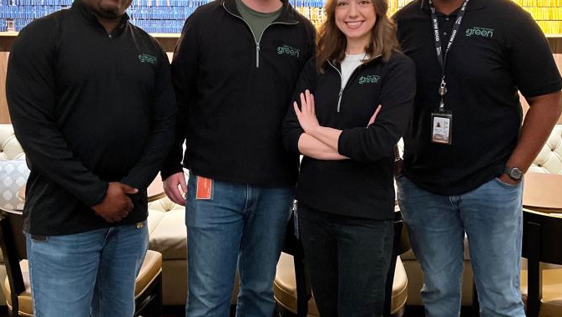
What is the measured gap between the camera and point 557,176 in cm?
335

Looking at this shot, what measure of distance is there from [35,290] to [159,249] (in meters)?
1.55

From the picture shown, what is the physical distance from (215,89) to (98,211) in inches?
23.5

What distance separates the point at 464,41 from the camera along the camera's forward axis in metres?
2.14

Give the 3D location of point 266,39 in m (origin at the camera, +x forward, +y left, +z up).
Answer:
(2.23, 0.05, 0.43)

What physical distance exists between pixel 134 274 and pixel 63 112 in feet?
2.07

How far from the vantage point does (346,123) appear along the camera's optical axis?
6.73 feet

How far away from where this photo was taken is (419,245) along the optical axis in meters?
2.34

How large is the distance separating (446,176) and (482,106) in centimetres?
27

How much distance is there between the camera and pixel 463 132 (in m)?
2.16

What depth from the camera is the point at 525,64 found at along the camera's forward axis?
83.8 inches

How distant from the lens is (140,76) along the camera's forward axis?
6.67 ft

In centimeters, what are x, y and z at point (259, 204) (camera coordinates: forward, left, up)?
(229, 8, -17)

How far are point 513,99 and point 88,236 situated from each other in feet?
5.05

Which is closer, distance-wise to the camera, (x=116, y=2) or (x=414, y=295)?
(x=116, y=2)

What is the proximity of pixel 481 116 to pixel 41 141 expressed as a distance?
145 cm

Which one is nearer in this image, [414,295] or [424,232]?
[424,232]

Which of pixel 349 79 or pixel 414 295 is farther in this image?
pixel 414 295

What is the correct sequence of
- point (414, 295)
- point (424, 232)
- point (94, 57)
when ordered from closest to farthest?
point (94, 57) → point (424, 232) → point (414, 295)

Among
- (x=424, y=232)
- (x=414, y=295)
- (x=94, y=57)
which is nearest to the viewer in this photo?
(x=94, y=57)

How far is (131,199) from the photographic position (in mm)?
2057

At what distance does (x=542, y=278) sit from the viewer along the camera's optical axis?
2.76 meters

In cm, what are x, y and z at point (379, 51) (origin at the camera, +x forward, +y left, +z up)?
(204, -33, 36)
